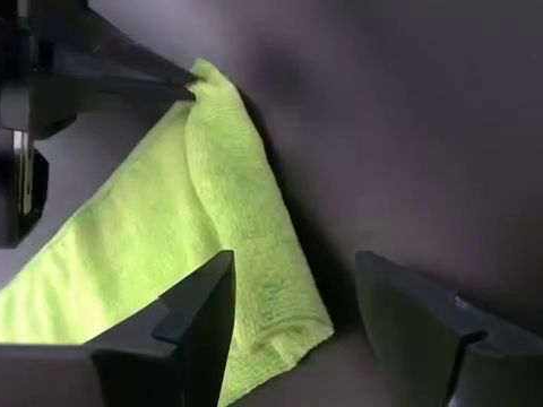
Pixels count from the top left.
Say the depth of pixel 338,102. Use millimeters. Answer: Approx. 181 millimeters.
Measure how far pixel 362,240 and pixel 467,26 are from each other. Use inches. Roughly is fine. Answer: Approx. 4 inches.
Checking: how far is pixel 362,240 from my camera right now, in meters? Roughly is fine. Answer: Approx. 0.16 meters.
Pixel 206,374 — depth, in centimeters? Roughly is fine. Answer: Approx. 7 centimeters.
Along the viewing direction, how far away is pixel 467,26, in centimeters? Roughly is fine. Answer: Approx. 15 centimeters.
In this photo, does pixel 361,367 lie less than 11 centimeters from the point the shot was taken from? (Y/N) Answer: N.
